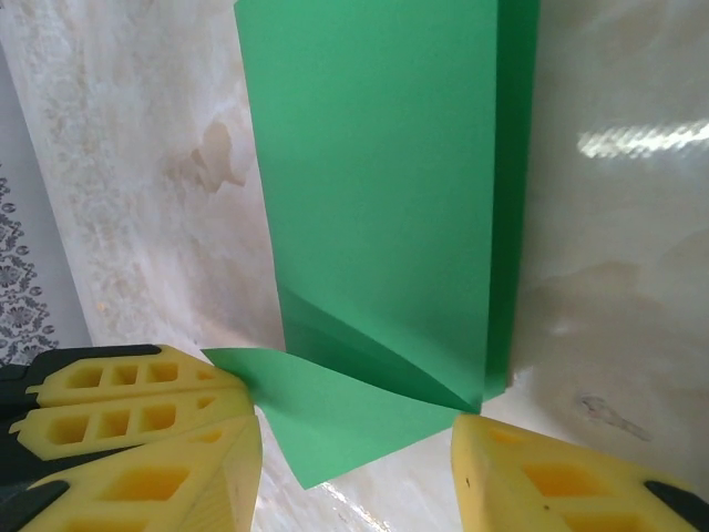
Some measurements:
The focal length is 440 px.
Which has the lower depth value, point x=544, y=150 or point x=297, y=156?
Answer: That's point x=544, y=150.
How far is point x=418, y=367 from me, looking through this camera?
Answer: 11.6 cm from the camera.
Along the viewing direction, how far away is point x=520, y=227?
Answer: It's 8.8 cm away.
Point x=533, y=119 — depth?
Answer: 8.0 cm or so.
Looking at this photo, what's the depth of point x=510, y=157?
Answer: Maybe 8.4 cm.
In this picture, how far from the camera is point x=243, y=411?
Answer: Its depth is about 13.9 cm.
how far apart point x=297, y=156 and point x=418, y=367
Answer: Just about 7.1 cm.
